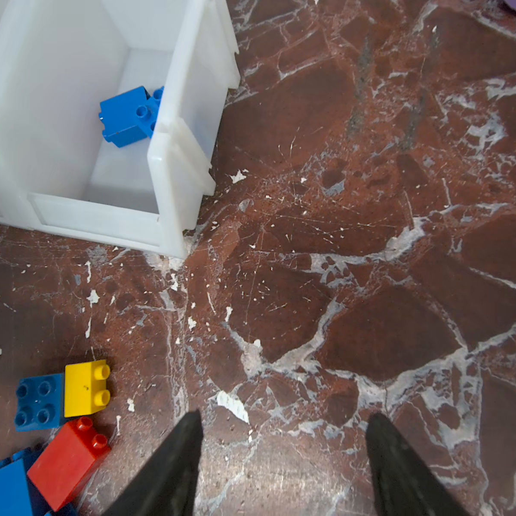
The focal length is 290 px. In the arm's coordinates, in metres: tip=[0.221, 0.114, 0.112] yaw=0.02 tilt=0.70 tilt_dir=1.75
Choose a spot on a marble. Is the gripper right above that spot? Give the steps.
Marble: pixel (444, 267)
Where the gripper would land: (305, 376)
Gap right in the picture ≈ 0.098 m
Gap up in the picture ≈ 0.069 m
Picture right, in the arm's axes = (cos(yaw), sin(yaw)) = (cos(0.02), sin(0.02)) = (1.000, 0.020)
Picture up, in the arm's axes = (-sin(yaw), cos(yaw)) = (-0.020, 1.000)
Move = gap right × picture right + gap up × picture up = 0.098 × (1.000, 0.020) + 0.069 × (-0.020, 1.000) = (0.097, 0.071) m
Goal = tip + move = (0.221, 0.114) + (0.097, 0.071) = (0.318, 0.185) m
Distance to move = √(0.097² + 0.071²) = 0.120 m
Lined up (within 0.02 m)? 0.120 ≥ 0.02, so no
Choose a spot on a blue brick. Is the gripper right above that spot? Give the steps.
Blue brick: pixel (11, 495)
Where the gripper would land: (305, 376)
Gap right in the picture ≈ -0.191 m
Gap up in the picture ≈ -0.071 m
Picture right, in the arm's axes = (cos(yaw), sin(yaw)) = (cos(0.02), sin(0.02)) = (1.000, 0.020)
Picture up, in the arm's axes = (-sin(yaw), cos(yaw)) = (-0.020, 1.000)
Move = gap right × picture right + gap up × picture up = -0.191 × (1.000, 0.020) + (-0.071) × (-0.020, 1.000) = (-0.190, -0.075) m
Goal = tip + move = (0.221, 0.114) + (-0.190, -0.075) = (0.031, 0.039) m
Distance to move = √((-0.190)² + (-0.075)²) = 0.204 m
Lined up (within 0.02 m)? 0.204 ≥ 0.02, so no
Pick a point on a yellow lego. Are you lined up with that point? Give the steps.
Yellow lego: pixel (86, 393)
Where the gripper would land: (305, 376)
Gap right in the picture ≈ -0.147 m
Gap up in the picture ≈ -0.011 m
Picture right, in the arm's axes = (cos(yaw), sin(yaw)) = (cos(0.02), sin(0.02)) = (1.000, 0.020)
Picture up, in the arm's axes = (-sin(yaw), cos(yaw)) = (-0.020, 1.000)
Move = gap right × picture right + gap up × picture up = -0.147 × (1.000, 0.020) + (-0.011) × (-0.020, 1.000) = (-0.147, -0.014) m
Goal = tip + move = (0.221, 0.114) + (-0.147, -0.014) = (0.074, 0.100) m
Distance to move = √((-0.147)² + (-0.014)²) = 0.148 m
Lined up (within 0.02 m)? 0.148 ≥ 0.02, so no
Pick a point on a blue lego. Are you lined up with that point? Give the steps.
Blue lego: pixel (40, 391)
Where the gripper would land: (305, 376)
Gap right in the picture ≈ -0.176 m
Gap up in the picture ≈ -0.009 m
Picture right, in the arm's axes = (cos(yaw), sin(yaw)) = (cos(0.02), sin(0.02)) = (1.000, 0.020)
Picture up, in the arm's axes = (-sin(yaw), cos(yaw)) = (-0.020, 1.000)
Move = gap right × picture right + gap up × picture up = -0.176 × (1.000, 0.020) + (-0.009) × (-0.020, 1.000) = (-0.176, -0.013) m
Goal = tip + move = (0.221, 0.114) + (-0.176, -0.013) = (0.045, 0.101) m
Distance to move = √((-0.176)² + (-0.013)²) = 0.176 m
Lined up (within 0.02 m)? 0.176 ≥ 0.02, so no
